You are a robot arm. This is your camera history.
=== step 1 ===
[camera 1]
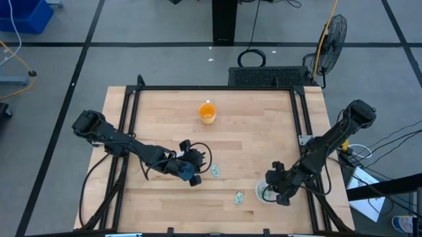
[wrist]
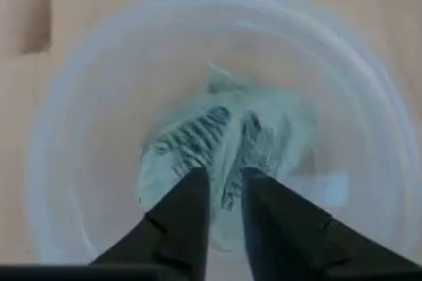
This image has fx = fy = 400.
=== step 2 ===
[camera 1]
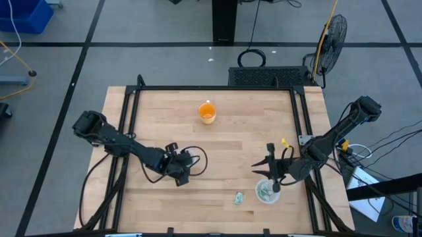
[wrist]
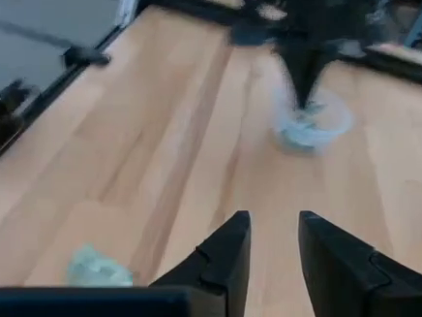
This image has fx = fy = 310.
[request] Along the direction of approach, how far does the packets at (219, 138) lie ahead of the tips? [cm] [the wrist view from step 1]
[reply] 3.0
